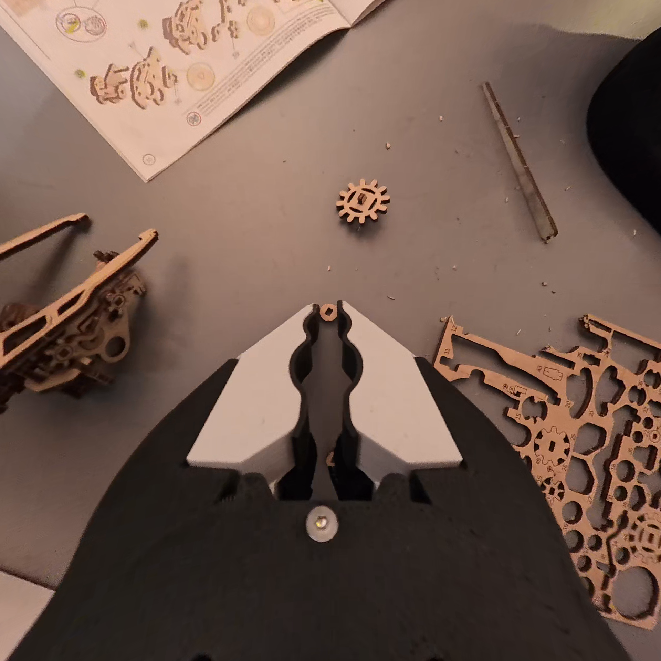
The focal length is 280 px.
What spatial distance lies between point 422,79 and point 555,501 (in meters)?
0.266

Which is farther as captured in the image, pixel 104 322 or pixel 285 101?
pixel 285 101

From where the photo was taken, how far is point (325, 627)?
0.039 m

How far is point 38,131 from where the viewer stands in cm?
14.4

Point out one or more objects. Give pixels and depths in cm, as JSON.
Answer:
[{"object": "small wooden washer", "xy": [328, 311], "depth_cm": 15.9}, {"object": "cut-out wooden parts sheet", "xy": [572, 440], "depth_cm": 16.5}, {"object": "thin wooden strip", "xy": [518, 161], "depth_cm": 17.5}, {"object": "part-built wooden model", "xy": [67, 339], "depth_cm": 11.0}, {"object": "wooden gear", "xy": [362, 203], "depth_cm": 15.2}]

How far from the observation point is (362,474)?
153 millimetres

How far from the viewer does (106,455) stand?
0.461 feet

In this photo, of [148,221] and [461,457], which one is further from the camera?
[148,221]

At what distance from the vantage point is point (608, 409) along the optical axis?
169mm

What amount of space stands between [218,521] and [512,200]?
0.707 ft

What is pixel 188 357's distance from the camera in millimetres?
148

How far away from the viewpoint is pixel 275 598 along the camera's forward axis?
42 mm

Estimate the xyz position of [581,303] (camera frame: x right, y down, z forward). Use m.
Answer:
(0.158, -0.017, 0.175)

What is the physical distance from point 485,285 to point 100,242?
0.710 ft

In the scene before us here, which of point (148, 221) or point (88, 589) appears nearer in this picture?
point (88, 589)

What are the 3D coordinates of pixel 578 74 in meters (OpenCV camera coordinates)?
(0.163, -0.168, 0.182)

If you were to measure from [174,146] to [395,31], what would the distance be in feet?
0.495

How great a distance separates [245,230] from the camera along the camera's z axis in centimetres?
15.4
